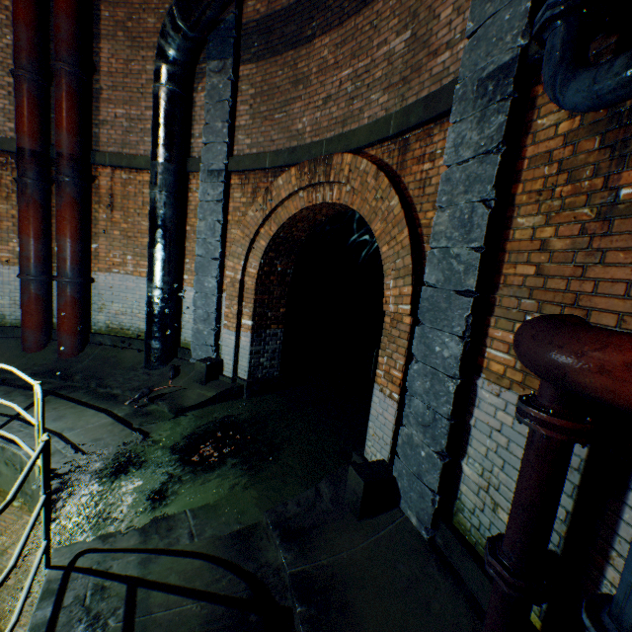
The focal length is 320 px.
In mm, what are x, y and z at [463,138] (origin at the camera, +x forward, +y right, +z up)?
(2889, 1350, 1620)

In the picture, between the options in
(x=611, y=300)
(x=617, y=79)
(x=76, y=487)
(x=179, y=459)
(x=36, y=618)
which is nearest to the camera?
(x=617, y=79)

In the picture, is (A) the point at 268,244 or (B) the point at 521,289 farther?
(A) the point at 268,244

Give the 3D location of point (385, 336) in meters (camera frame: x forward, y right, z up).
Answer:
(4.18, 0.92, -0.27)

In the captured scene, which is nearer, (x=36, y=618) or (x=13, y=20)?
(x=36, y=618)

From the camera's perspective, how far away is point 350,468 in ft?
12.0

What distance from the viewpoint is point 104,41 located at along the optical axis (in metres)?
6.91

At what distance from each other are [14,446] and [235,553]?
3.65 meters

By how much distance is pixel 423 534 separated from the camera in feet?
10.2

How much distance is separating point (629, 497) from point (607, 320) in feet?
3.16

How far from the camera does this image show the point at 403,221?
367 cm

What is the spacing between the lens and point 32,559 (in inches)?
197

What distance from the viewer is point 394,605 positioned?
8.73ft

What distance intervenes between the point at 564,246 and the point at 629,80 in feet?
3.14

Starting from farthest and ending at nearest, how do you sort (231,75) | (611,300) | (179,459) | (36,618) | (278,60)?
(231,75), (278,60), (179,459), (36,618), (611,300)

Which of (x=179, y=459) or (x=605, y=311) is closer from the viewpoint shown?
(x=605, y=311)

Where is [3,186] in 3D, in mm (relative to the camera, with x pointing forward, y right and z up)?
(7121, -7043, 2926)

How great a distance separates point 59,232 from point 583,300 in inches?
350

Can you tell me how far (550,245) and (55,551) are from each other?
5138mm

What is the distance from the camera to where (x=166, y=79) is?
20.4 feet

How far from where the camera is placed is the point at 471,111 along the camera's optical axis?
9.25ft

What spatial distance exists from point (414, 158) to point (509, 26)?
137 cm

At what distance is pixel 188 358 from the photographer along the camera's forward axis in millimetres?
7414
